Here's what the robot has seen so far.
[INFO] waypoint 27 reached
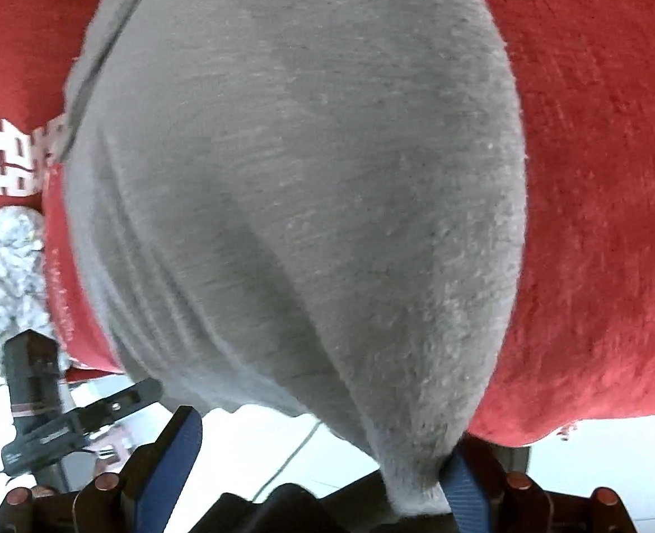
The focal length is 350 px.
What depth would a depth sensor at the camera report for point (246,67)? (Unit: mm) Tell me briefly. 96 mm or so.
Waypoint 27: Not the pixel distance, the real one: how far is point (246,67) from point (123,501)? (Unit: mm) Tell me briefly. Estimated: 126 mm.
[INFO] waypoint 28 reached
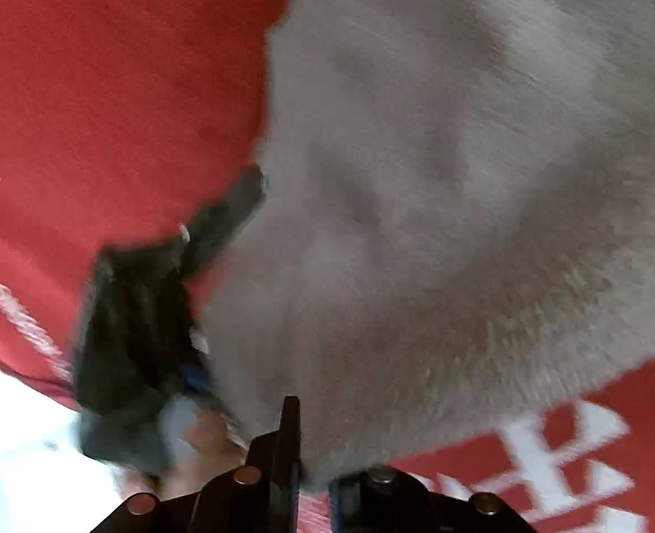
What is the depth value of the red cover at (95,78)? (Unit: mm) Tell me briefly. 193 mm, roughly.
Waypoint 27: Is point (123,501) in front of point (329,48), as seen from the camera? Yes
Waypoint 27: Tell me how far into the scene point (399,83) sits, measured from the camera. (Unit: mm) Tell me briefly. Roughly 72 mm from the viewpoint.
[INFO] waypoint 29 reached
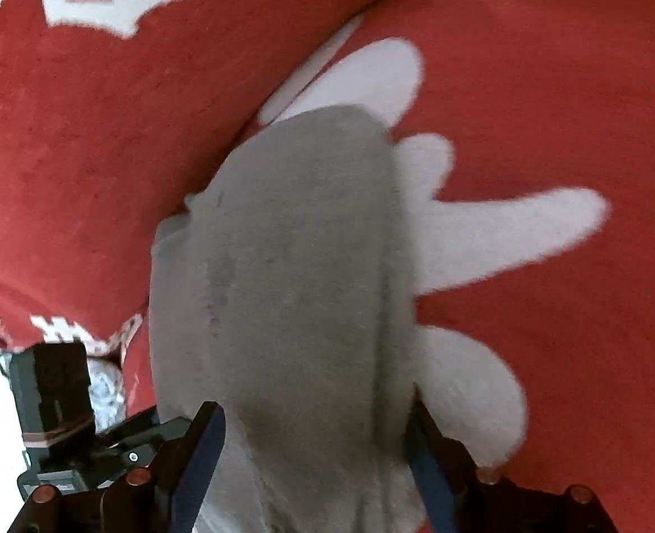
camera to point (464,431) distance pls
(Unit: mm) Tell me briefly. I'd say 94 mm.
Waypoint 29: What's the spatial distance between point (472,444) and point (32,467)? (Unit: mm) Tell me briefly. Around 264 mm.
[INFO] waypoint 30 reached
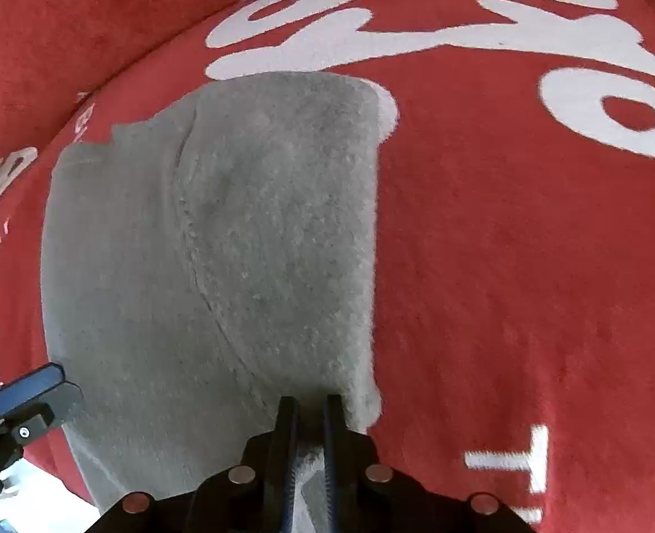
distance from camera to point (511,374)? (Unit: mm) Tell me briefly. Point (511,374) sits about 125 mm away.
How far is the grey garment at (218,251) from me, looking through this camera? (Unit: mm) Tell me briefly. 131 mm from the camera.
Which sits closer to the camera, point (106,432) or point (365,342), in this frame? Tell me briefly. Point (365,342) is nearer the lens.
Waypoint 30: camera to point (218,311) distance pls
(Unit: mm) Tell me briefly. 128 mm.
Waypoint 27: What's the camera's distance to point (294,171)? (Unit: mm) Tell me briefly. That's 95 mm.
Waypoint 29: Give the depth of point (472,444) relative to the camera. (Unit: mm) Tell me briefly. Looks like 91 mm.
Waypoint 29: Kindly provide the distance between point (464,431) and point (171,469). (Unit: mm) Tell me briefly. Roughly 88 mm.
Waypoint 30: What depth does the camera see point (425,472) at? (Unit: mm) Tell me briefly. I'd say 130 mm.
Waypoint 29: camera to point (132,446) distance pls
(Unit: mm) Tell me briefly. Somewhere near 162 mm.
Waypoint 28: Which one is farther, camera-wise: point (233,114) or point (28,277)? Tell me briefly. It's point (28,277).
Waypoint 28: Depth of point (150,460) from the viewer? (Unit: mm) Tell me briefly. Its depth is about 128 mm.
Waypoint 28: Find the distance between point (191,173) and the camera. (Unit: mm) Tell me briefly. Approximately 311 mm.
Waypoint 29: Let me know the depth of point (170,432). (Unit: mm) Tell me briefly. Point (170,432) sits about 165 mm away.
